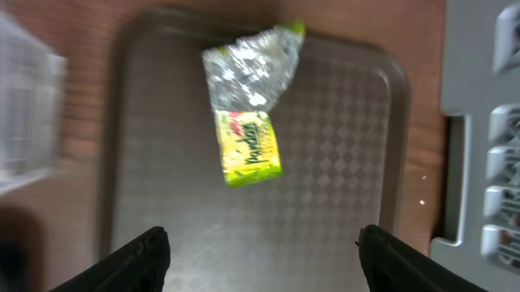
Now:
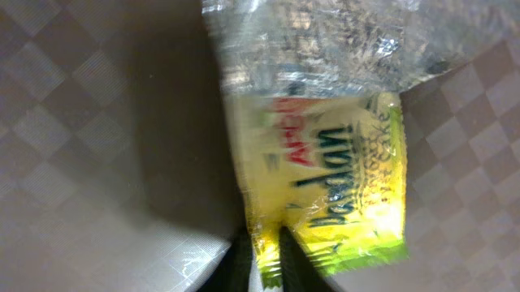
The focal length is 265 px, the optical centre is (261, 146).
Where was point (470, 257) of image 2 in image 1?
[319, 179]
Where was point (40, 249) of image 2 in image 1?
[148, 169]
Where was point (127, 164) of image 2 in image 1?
[185, 135]
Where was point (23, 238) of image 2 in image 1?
[143, 164]
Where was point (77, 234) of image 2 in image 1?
[163, 163]
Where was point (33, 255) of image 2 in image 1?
[145, 172]
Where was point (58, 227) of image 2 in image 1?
[157, 160]
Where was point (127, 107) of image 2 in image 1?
[186, 116]
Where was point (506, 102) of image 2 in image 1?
[316, 115]
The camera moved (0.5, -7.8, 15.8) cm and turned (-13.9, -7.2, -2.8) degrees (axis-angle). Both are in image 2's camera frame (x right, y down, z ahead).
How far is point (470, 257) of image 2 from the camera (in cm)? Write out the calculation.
Same point in image 1: (319, 179)
Lens distortion: small
Corrected for the turn = (319, 179) rotated by (13.9, 7.2, 2.8) degrees = (355, 118)
Disparity in y = 118 − 257 = -139 px
Pixels from centre = 118 − 146 = -28 px
Depth = (focal length × move down − pixels from centre × move ahead) / disparity = (265 × (-7.8) − (-28) × 15.8) / (-139) = (-2067 − (-442.4)) / (-139) = -1624.6 / (-139) = 11.7 cm
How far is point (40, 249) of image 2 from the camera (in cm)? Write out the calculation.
Same point in image 1: (148, 169)
Lens distortion: small
Corrected for the turn = (148, 169) rotated by (13.9, 7.2, 2.8) degrees = (185, 100)
Disparity in y = 100 − 249 = -149 px
Pixels from centre = 100 − 146 = -46 px
Depth = (focal length × move down − pixels from centre × move ahead) / disparity = (265 × (-7.8) − (-46) × 15.8) / (-149) = (-2067 − (-726.8)) / (-149) = -1340.2 / (-149) = 9.0 cm
